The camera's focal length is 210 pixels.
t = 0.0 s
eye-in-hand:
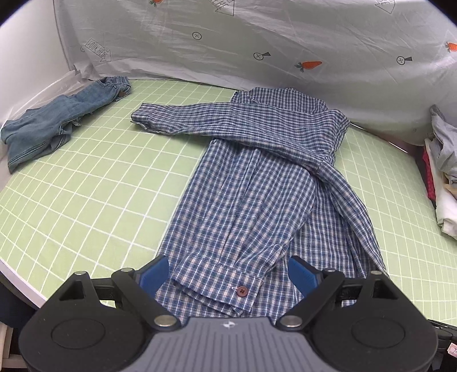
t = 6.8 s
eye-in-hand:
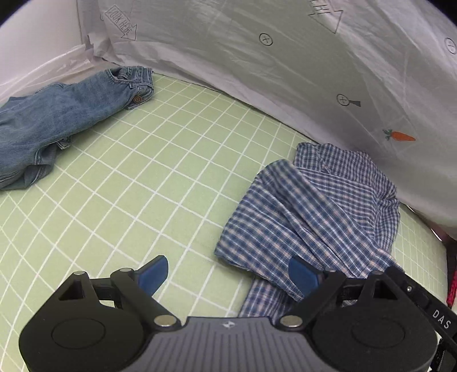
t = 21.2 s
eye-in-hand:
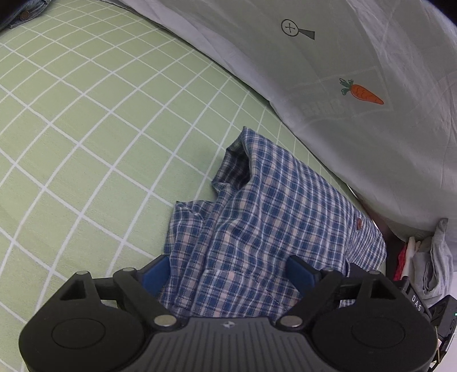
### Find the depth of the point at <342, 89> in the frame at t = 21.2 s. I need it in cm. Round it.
About 24 cm.

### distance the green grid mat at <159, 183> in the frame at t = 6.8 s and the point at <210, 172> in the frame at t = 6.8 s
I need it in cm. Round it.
About 8 cm.

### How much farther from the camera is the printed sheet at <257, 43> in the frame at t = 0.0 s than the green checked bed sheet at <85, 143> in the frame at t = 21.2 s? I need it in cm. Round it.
33 cm.

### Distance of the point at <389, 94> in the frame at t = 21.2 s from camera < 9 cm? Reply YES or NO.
NO.

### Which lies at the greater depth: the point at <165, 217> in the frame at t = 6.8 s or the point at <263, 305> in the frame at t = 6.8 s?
The point at <165, 217> in the frame at t = 6.8 s.

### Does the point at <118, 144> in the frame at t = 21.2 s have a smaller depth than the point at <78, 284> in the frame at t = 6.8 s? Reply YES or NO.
NO.

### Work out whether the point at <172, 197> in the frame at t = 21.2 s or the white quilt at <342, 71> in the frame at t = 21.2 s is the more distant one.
The white quilt at <342, 71> in the frame at t = 21.2 s.

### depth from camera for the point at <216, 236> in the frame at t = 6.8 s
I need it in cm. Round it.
About 28 cm.

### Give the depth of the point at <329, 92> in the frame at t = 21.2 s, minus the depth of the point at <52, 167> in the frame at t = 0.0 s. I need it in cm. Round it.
-9 cm.

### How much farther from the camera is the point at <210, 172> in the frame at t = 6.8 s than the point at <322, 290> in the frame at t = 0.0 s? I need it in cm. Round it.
25 cm.

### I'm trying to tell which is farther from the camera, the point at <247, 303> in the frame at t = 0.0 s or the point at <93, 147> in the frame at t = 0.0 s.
The point at <93, 147> in the frame at t = 0.0 s.

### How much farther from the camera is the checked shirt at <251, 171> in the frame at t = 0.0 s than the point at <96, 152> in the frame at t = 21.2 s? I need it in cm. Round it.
23 cm.

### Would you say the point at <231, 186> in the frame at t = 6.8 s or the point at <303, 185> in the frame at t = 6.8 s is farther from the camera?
The point at <231, 186> in the frame at t = 6.8 s.

